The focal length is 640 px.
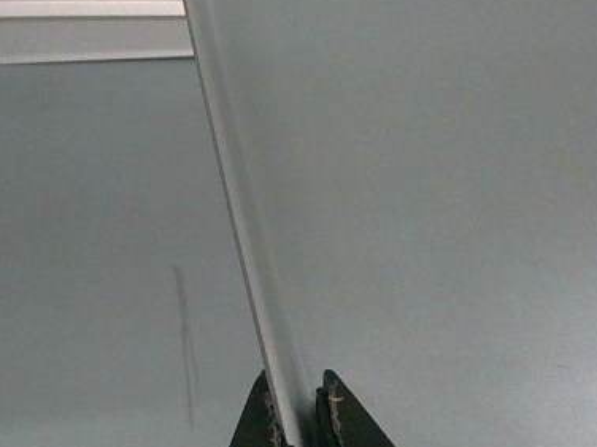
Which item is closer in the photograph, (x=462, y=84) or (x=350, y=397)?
(x=350, y=397)

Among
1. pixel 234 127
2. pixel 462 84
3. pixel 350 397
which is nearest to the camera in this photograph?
pixel 350 397

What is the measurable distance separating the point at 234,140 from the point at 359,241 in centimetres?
3.2

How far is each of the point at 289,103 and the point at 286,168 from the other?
0.062 ft

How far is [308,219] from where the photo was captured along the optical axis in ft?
0.40

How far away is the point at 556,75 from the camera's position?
166mm

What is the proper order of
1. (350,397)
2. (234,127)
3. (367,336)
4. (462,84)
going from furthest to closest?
(462,84) > (234,127) > (367,336) > (350,397)

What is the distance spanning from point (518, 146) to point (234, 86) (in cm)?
6.4

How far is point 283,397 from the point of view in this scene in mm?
88

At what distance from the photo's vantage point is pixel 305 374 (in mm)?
101

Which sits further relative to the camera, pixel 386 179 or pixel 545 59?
pixel 545 59

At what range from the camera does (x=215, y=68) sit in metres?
0.14

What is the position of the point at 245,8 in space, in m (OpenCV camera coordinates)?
(-0.013, -0.051, 0.154)

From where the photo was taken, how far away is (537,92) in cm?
16.1

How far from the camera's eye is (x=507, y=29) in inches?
6.86

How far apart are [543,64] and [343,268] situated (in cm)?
8.8

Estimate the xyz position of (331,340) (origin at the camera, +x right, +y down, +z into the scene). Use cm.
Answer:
(0.5, 2.0, 10.8)

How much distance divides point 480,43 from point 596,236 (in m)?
0.06

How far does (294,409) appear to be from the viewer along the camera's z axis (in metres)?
0.09

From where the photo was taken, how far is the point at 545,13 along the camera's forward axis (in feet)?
0.60

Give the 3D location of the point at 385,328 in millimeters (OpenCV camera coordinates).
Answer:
(15, 18, 112)

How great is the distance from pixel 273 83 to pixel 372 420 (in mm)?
85

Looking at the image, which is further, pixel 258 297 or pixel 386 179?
pixel 386 179
